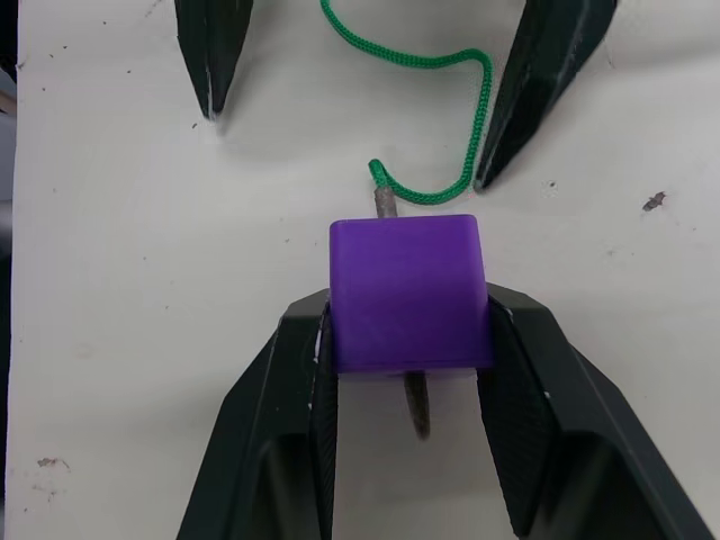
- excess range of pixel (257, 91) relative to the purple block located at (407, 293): 4.9 centimetres
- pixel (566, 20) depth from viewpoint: 9.0 centimetres
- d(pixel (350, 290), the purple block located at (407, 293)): 1.0 centimetres
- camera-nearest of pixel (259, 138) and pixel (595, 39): pixel (595, 39)
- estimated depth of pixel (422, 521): 7.2 centimetres
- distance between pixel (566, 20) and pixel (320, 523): 10.5 centimetres
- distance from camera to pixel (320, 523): 6.6 centimetres
